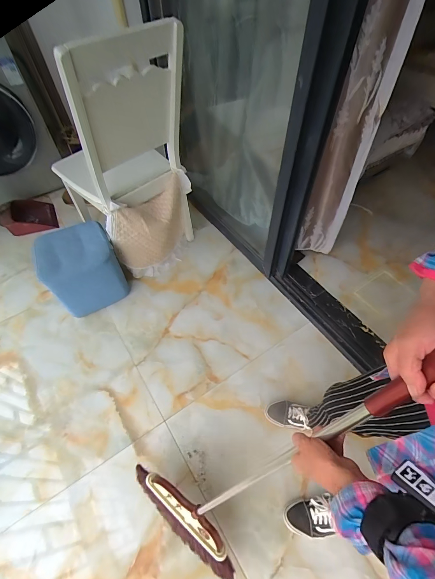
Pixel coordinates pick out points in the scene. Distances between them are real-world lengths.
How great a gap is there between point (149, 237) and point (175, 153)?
1.202 feet

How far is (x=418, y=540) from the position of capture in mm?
253

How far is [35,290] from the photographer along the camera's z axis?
1376 mm

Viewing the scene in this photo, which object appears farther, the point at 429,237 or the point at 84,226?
the point at 429,237

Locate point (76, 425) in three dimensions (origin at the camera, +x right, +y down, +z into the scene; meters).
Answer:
(-0.528, 0.510, 1.058)

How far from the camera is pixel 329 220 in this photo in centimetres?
131.0

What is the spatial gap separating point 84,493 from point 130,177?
1.164 metres

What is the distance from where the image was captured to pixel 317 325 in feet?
4.054

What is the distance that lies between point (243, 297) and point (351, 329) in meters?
0.490

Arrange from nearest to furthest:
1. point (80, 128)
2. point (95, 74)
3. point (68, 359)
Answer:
point (95, 74), point (80, 128), point (68, 359)

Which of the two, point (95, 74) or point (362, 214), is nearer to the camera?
point (95, 74)

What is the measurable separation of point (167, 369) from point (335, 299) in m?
0.812

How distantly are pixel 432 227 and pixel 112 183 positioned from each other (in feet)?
5.692

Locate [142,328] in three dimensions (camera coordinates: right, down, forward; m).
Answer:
(-0.333, 0.176, 1.259)

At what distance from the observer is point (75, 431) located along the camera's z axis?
1.043 meters

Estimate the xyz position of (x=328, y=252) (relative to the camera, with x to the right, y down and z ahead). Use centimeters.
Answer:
(56.1, -18.5, 142.5)

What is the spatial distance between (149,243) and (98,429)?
772mm

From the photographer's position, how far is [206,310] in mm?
1299

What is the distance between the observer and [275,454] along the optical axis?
96.1cm

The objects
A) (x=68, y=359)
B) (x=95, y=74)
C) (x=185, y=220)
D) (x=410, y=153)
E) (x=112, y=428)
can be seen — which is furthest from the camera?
(x=410, y=153)

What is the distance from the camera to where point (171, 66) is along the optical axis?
0.916 m

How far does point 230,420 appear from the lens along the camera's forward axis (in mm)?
1030

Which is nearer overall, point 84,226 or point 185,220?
point 84,226
